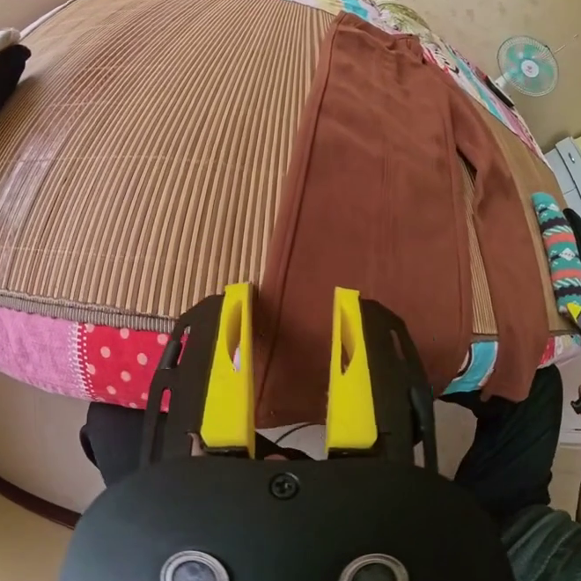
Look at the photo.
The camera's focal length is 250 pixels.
Query: How far does the spot at 454,210 lie from the point of view of this shot (centimetres)? Just the number.
Result: 33.3
Query: If you stretched a string from the spot at 113,117 straight to the spot at 434,145, how long would it be (centimetres)? Just the number.
Result: 51.1
Query: The spot at 434,145 vs the spot at 83,380: is the first one farther from the camera?
Result: Yes.
Query: How much distance separates the camera from the spot at 422,88 (centimetres)? Just the number.
Result: 43.4
Query: How far into the scene is the spot at 124,199, counting from the camera (centimetres)? Just the number.
Result: 21.0
Query: Depth reading at the spot at 259,228 (centimetres)? Just the number.
Result: 24.2
Query: Depth estimate for the spot at 113,117, please. Use centimetres. Just the number.
Result: 22.6
Query: Measure the straight-line distance from the spot at 83,380 to the spot at 422,88. Use centimetres. Just the number.
Result: 81.9
